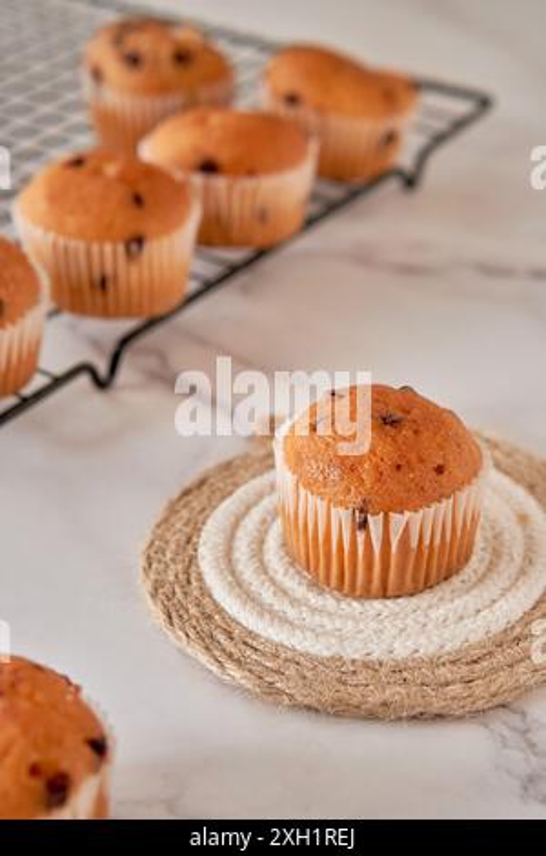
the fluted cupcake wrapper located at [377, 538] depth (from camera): 27.6 inches
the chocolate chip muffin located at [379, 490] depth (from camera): 27.4 inches
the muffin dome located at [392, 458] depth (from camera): 27.5 inches
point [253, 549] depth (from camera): 28.8 inches
